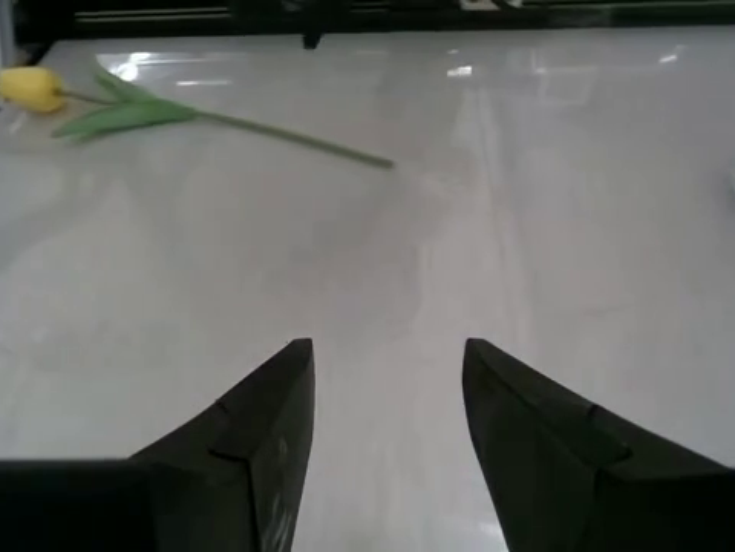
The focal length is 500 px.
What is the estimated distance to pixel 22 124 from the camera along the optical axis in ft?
1.314

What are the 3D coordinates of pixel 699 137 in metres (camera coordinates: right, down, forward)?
(0.224, -0.094, 0.346)

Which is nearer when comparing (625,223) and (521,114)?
(625,223)

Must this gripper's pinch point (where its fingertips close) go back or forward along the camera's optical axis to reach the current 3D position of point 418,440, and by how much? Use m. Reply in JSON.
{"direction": "forward", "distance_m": 0.120}

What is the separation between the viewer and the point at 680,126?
354 mm

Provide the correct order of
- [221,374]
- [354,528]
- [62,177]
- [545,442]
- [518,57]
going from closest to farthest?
1. [545,442]
2. [354,528]
3. [221,374]
4. [62,177]
5. [518,57]

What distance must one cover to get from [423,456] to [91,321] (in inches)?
7.87

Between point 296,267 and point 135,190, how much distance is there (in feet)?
0.466

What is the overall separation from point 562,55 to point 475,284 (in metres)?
0.249

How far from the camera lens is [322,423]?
0.236 metres

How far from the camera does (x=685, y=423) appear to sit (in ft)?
0.752

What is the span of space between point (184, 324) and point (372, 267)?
11.2 centimetres

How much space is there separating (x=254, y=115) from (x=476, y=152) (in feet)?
0.573

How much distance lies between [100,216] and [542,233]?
0.946 feet

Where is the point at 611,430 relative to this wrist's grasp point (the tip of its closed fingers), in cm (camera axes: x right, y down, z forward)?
(2.8, 0.1, -4.1)

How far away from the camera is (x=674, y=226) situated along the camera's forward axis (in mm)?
300

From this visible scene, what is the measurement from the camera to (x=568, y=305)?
270mm

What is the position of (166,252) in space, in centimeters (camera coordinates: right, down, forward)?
(-12.7, -1.5, 30.7)

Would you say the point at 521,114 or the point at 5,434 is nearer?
the point at 5,434

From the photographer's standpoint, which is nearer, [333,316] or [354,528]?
[354,528]

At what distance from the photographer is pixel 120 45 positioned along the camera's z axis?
47.0 cm

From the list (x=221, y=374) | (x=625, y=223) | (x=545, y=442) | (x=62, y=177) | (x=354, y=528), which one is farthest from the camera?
(x=62, y=177)

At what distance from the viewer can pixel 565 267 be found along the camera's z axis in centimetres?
28.6

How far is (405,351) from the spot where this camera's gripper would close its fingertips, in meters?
0.151

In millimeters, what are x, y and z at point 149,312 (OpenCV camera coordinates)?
(-126, 21, 281)

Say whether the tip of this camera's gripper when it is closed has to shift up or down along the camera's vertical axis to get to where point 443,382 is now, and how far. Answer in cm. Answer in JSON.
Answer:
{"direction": "down", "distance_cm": 3.3}

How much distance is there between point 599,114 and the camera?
367mm
